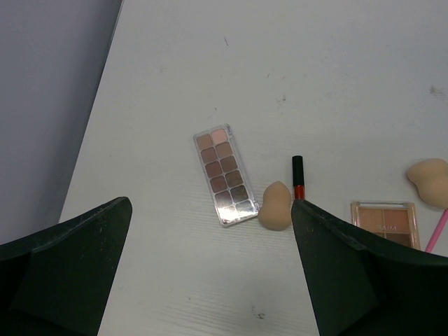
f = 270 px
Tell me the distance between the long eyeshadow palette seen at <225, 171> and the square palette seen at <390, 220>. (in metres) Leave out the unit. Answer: 0.201
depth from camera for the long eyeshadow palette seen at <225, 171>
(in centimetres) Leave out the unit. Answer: 35.4
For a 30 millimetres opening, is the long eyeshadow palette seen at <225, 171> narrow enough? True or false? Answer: false
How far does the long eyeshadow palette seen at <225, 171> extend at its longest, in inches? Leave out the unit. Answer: 5.1
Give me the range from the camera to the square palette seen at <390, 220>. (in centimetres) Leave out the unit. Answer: 30.7
